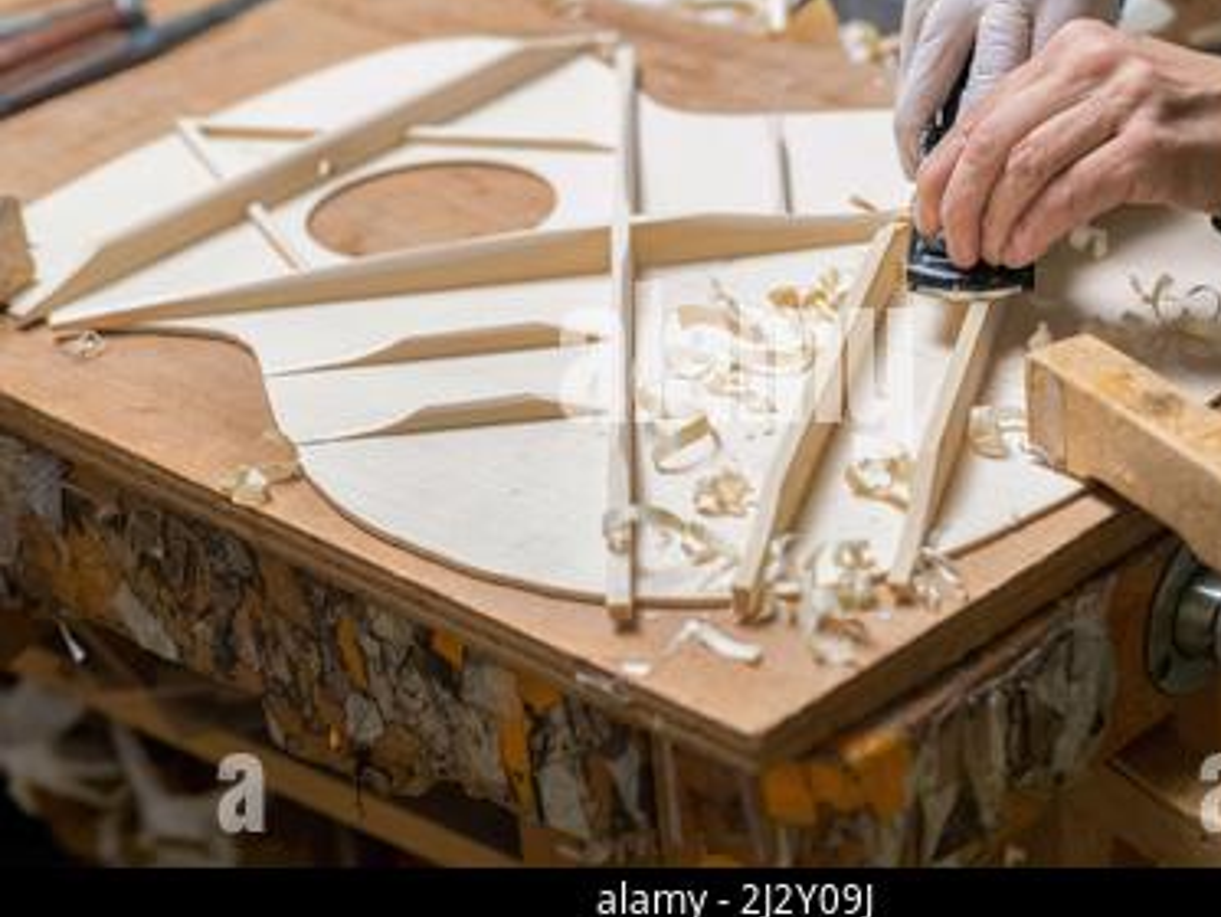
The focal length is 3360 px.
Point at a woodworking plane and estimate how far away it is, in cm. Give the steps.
Position in the image: (934, 243)
Edge pixels: (964, 302), (967, 60)
Apparent span = sqrt((967 - 964)^2 + (302 - 60)^2) = 242 px
Physical span: about 10.4 cm
Distance from the camera = focal length * physical span / apparent span = 3360 * 10.4 / 242 = 144.4 cm
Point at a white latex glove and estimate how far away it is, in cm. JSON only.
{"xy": [993, 4], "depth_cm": 150.4}
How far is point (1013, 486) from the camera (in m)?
1.364
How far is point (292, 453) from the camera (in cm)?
142.9
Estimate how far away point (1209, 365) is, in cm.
142.2
